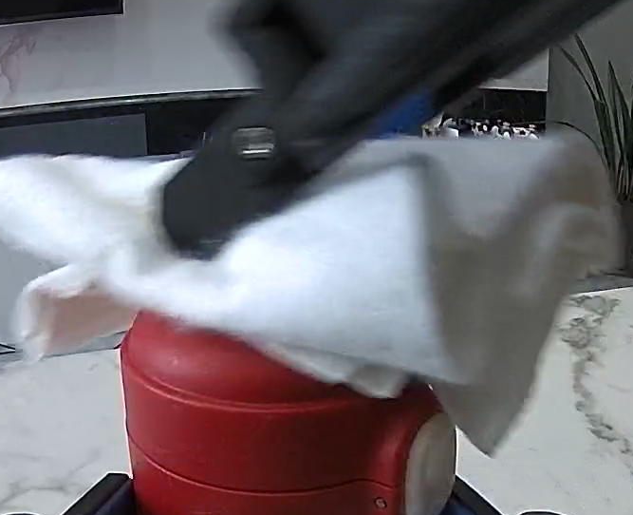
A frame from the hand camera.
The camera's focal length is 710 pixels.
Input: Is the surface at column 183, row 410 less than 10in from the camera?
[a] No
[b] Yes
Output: b
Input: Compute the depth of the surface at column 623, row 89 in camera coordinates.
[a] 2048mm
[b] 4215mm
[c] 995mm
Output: a
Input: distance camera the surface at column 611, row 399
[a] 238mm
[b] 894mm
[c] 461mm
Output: c
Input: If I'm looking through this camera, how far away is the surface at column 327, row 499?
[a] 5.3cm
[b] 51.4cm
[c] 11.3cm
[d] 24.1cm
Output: c
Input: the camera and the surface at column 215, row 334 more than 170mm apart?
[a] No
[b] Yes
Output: a
